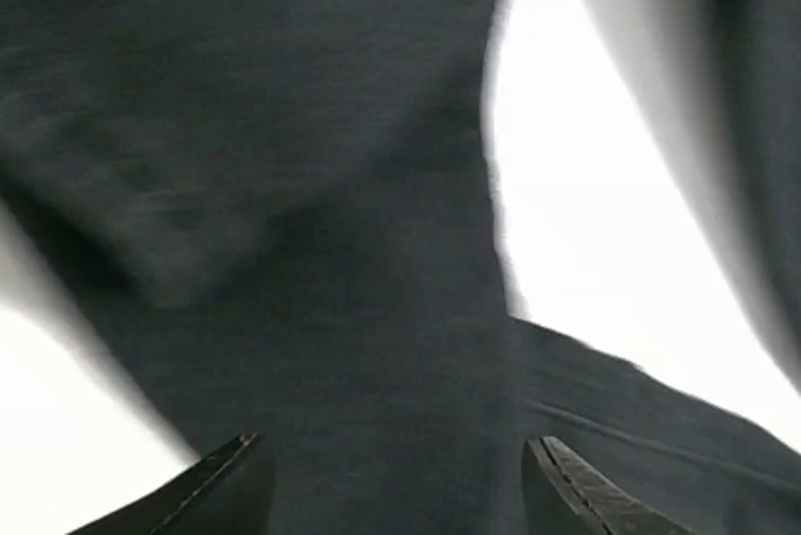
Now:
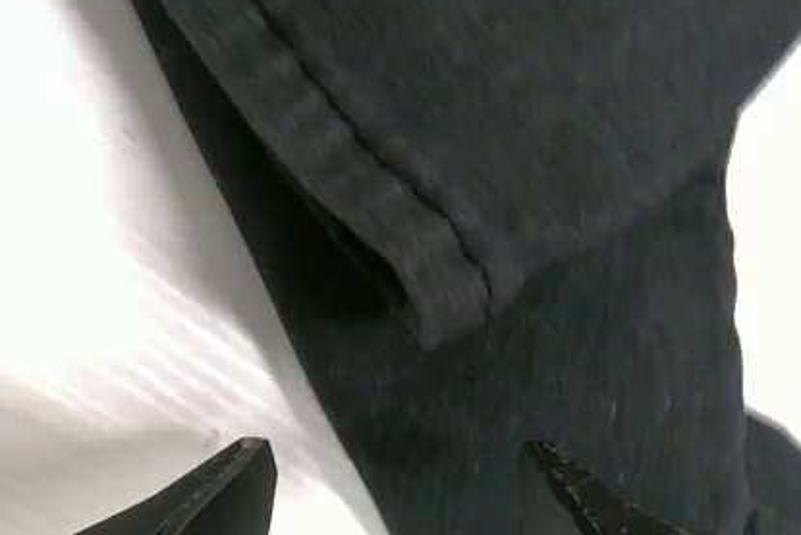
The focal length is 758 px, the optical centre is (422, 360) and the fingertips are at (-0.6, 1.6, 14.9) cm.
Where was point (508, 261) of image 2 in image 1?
[237, 220]
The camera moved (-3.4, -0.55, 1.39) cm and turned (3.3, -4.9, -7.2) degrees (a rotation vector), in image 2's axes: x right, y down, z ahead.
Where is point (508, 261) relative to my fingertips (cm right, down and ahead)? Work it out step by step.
Match in image 1: (237, 220)
Lens distortion: small
Corrected for the turn = (237, 220) rotated by (-3.3, 4.9, 7.2) degrees = (321, 249)
Disparity in x = 321 - 508 = -187 px
Pixels from centre = 321 - 422 = -101 px
Depth = (focal length * move right - pixels from centre * move ahead) / disparity = (758 * (-3.4) - (-101) * 1.39) / (-187) = (-2577.2 - (-140.39)) / (-187) = -2436.81 / (-187) = 13.0 cm
Right of the camera = (x - centre x) * depth / focal length = (508 - 422) * 13.0 / 758 = 1.5 cm
Down from the camera = (y - centre y) * depth / focal length = (261 - 360) * 13.0 / 758 = -1.7 cm
From the fingertips = (right, down, depth) - fingertips = (1.5, -1.7, 13.0) - (-0.6, 1.6, 14.9) = (2.1, -3.3, -1.9) cm
Between the fingers? no
